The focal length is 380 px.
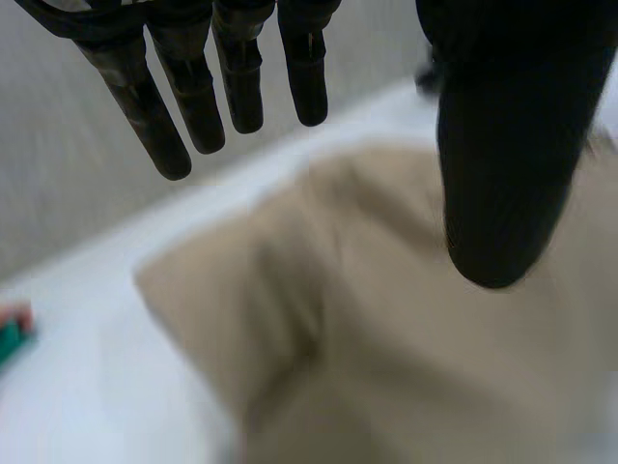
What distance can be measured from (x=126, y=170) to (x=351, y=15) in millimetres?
600

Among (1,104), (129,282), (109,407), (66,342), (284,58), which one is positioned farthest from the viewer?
(284,58)

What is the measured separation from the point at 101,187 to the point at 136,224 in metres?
0.11

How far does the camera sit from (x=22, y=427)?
0.29m

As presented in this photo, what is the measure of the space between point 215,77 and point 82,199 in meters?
0.34

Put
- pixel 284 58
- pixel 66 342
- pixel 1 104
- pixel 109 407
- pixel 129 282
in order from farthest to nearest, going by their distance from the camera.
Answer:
1. pixel 284 58
2. pixel 1 104
3. pixel 129 282
4. pixel 66 342
5. pixel 109 407

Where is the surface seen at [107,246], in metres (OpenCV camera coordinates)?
(-0.322, 0.019, 0.601)

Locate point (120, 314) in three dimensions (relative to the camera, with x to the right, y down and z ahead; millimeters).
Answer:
(-197, 82, 392)

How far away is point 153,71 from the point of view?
2.222 ft

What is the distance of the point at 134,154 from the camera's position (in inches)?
27.53

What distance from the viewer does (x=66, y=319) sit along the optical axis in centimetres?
42.2

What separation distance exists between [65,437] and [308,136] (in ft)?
2.09

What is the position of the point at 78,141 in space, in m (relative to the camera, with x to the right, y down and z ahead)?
(-0.398, -0.161, 0.647)

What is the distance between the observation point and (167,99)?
700mm

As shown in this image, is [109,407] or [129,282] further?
[129,282]

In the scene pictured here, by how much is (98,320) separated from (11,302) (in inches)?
9.62

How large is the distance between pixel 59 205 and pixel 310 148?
0.45m

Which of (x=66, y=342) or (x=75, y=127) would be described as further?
(x=75, y=127)

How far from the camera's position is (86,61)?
0.62 m

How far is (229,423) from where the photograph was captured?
235 millimetres

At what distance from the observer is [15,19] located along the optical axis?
56.8 cm

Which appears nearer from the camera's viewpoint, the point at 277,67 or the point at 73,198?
the point at 73,198

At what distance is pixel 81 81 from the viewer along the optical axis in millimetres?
628
